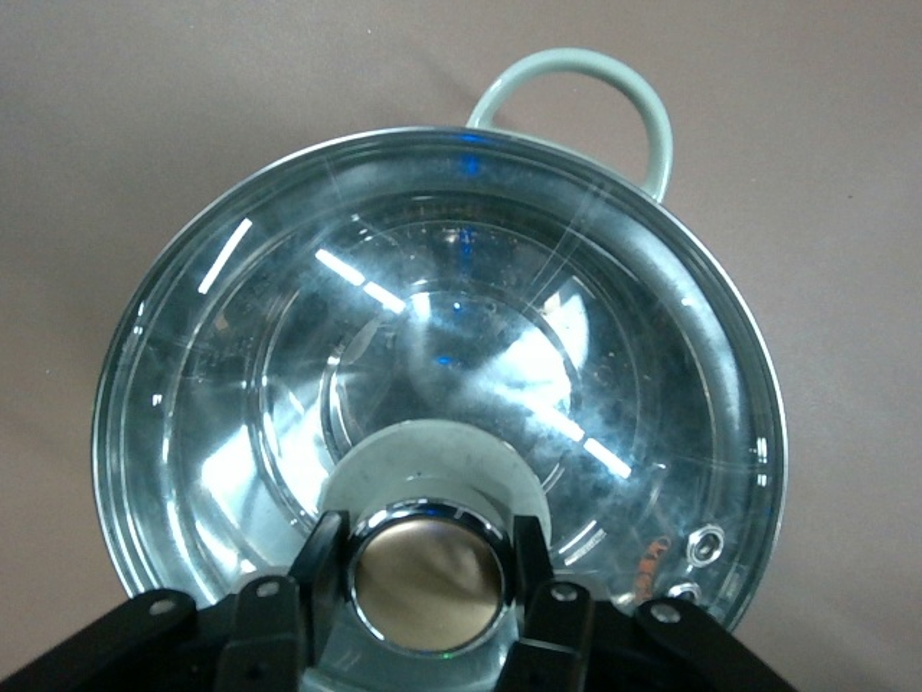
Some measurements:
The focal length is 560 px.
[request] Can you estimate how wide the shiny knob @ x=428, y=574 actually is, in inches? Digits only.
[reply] 1.5
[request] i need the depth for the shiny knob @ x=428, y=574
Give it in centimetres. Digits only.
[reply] 14.0
